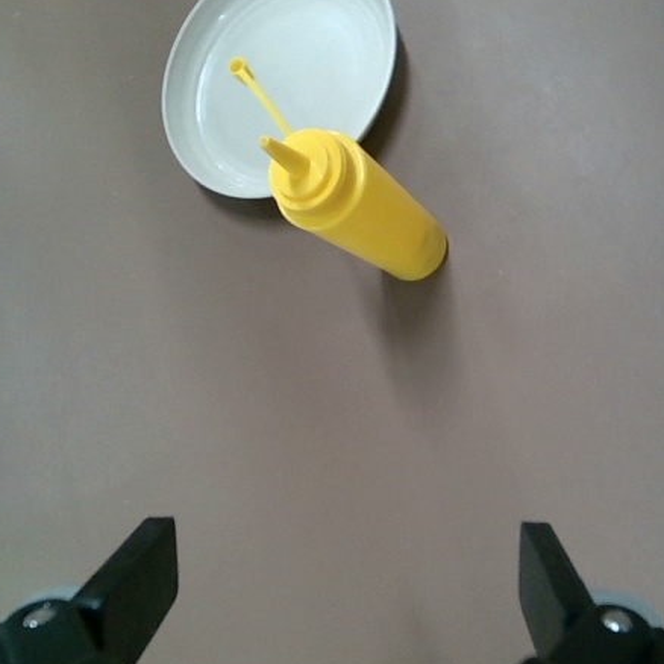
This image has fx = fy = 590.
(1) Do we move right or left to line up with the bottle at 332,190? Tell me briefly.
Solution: Easy: left.
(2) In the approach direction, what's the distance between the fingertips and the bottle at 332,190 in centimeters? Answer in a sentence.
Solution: The bottle at 332,190 is 10.4 cm ahead.
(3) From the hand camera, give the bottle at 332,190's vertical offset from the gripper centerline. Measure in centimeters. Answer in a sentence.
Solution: Jog 10.5 cm up.
